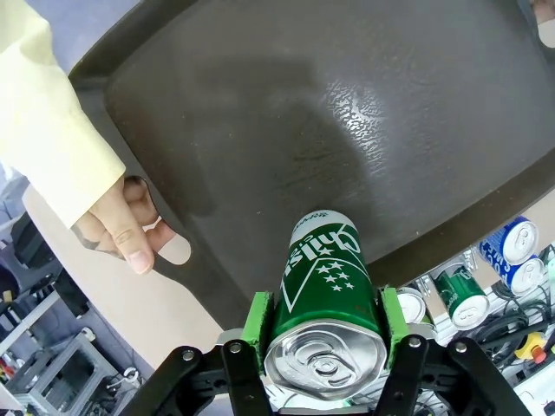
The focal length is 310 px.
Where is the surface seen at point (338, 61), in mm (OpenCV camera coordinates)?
(43, -104, 197)

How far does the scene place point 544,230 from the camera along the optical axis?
393mm

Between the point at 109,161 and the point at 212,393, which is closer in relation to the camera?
the point at 212,393

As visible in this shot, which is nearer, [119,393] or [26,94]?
[26,94]

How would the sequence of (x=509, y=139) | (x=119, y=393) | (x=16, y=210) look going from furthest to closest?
(x=119, y=393) → (x=16, y=210) → (x=509, y=139)

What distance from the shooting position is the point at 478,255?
416 millimetres

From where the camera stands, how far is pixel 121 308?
542 millimetres

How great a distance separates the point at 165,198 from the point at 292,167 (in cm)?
11.1

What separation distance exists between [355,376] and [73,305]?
2.198 m

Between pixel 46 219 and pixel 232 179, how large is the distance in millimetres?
482

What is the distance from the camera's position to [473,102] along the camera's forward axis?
19.1cm

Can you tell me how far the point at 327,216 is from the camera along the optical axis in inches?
7.83

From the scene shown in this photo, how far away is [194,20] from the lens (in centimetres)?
19.7

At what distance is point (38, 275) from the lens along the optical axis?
140.6cm

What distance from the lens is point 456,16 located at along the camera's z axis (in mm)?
170

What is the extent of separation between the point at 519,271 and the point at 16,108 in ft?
1.604

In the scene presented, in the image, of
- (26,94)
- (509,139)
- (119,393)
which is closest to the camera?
(26,94)

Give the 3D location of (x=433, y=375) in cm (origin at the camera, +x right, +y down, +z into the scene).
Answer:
(5.4, 5.7, 8.9)

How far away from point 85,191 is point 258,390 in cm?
17.5

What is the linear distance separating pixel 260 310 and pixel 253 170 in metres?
0.128

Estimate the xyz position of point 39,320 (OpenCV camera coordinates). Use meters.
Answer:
(-1.985, 0.911, 1.984)

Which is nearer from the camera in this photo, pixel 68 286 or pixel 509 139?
pixel 509 139

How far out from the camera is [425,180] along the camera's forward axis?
0.714 ft
